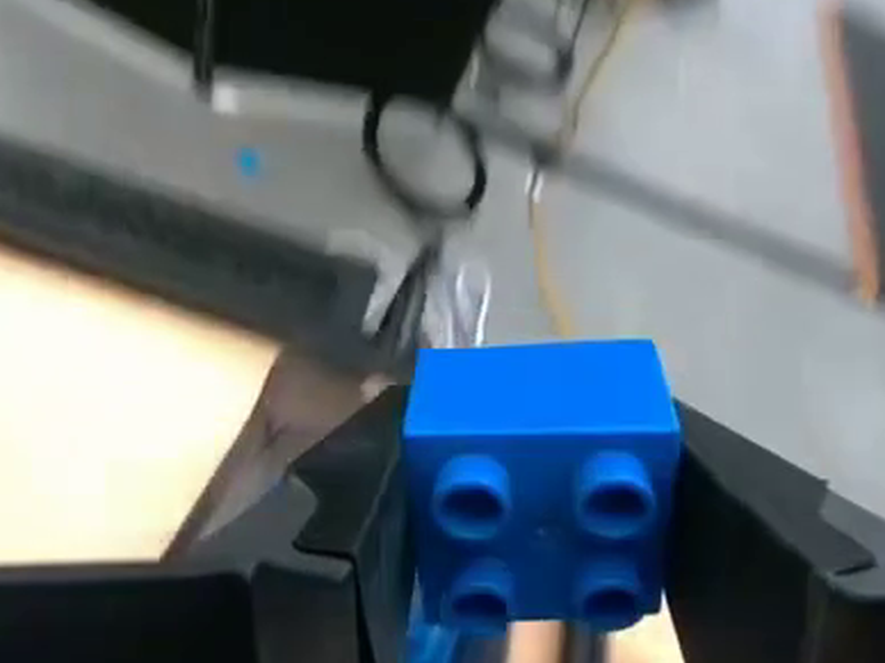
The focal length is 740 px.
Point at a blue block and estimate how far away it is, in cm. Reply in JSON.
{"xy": [544, 440], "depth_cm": 8.1}
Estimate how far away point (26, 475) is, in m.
0.344
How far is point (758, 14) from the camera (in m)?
2.554
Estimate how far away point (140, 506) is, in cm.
35.4
